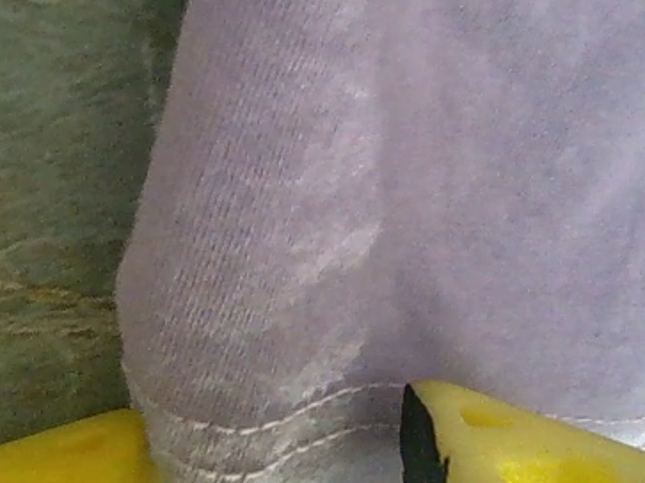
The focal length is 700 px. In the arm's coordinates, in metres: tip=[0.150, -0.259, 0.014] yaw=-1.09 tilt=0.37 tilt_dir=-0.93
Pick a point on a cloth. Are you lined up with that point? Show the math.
Cloth: at (501, 135)
Where the gripper would land: (279, 421)
Error right in the image ~ 0.034 m
Error up in the image ~ 0.035 m
Image right, in the arm's axes = (cos(yaw), sin(yaw)) = (cos(-1.09), sin(-1.09)) = (0.462, -0.887)
Image up, in the arm's axes = (-sin(yaw), cos(yaw)) = (0.887, 0.462)
Move = error right * image right + error up * image up = 0.034 * (0.462, -0.887) + 0.035 * (0.887, 0.462) = (0.047, -0.014) m
Goal = tip + move = (0.150, -0.259) + (0.047, -0.014) = (0.197, -0.273) m
Length of the move = sqrt(0.047**2 + (-0.014)**2) = 0.049 m
Lined up (within 0.02 m)? 0.049 >= 0.02, so no
